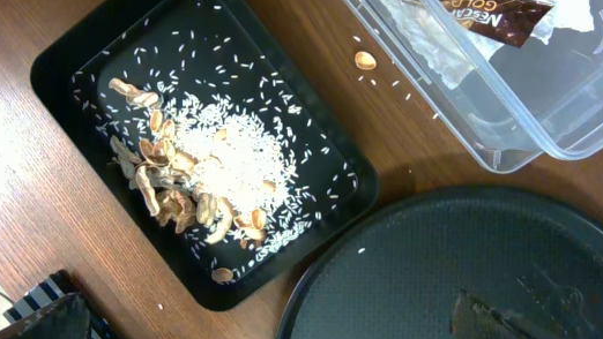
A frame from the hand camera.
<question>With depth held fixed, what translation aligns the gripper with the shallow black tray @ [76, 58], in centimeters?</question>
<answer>That's 18.0 centimeters left and 2.2 centimeters up.</answer>
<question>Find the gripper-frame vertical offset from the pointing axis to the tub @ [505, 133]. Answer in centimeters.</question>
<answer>It's 3.9 centimeters down.</answer>
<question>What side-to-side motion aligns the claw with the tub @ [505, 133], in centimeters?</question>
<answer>Estimate: 21.1 centimeters right.</answer>
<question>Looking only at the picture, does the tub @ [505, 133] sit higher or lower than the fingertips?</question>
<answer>In the picture, the tub @ [505, 133] appears higher than the fingertips.</answer>
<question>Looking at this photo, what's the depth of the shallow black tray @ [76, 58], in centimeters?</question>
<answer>Close to 34.0 centimeters.</answer>
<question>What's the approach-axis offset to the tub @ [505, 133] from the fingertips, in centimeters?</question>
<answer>25.2 centimeters along the approach axis.</answer>
